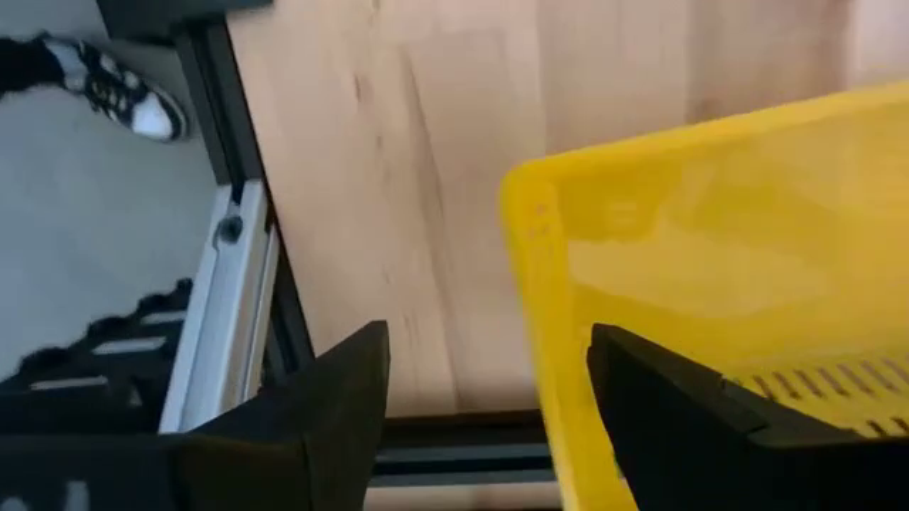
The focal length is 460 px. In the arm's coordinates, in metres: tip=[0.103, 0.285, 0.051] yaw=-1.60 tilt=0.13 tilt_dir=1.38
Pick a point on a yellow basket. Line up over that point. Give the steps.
Yellow basket: pixel (708, 234)
Spot straight below the gripper: (502, 248)
Error right in the image ≈ 0.071 m
Error up in the image ≈ 0.008 m
Image right, in the arm's axes = (cos(yaw), sin(yaw)) = (cos(-1.60), sin(-1.60)) = (-0.029, -1.000)
Image up, in the arm's axes = (-sin(yaw), cos(yaw)) = (1.000, -0.029)
Move = error right · image right + error up · image up = 0.071 · (-0.029, -1.000) + 0.008 · (1.000, -0.029) = (0.006, -0.071) m
Target = tip + move = (0.103, 0.285) + (0.006, -0.071) = (0.109, 0.214) m
Length of the move = √(0.006² + (-0.071)²) = 0.071 m
Already lined up (within 0.02 m)? 0.071 ≥ 0.02, so no
